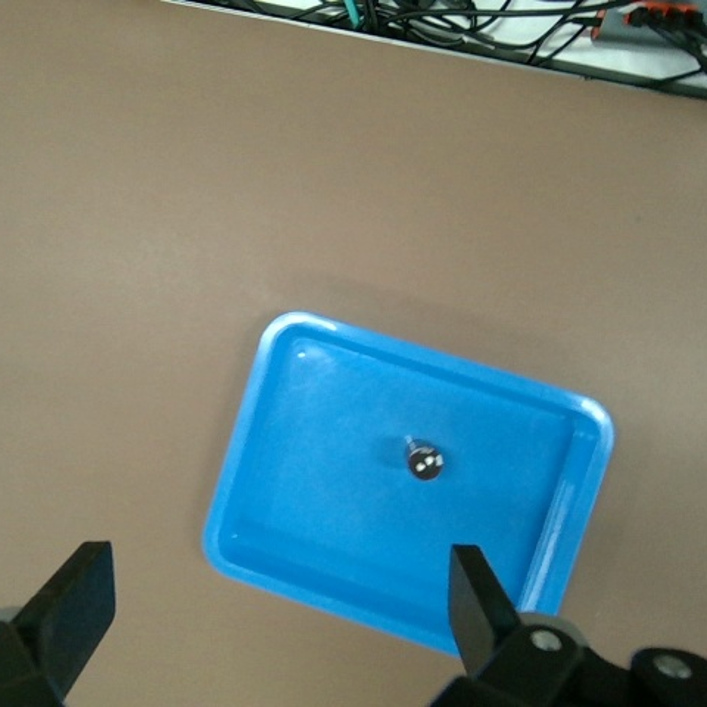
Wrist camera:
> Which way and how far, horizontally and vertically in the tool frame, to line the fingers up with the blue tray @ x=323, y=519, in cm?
1.6 centimetres to the right; 13.0 centimetres down
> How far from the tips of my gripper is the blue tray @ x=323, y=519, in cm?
41.3 centimetres
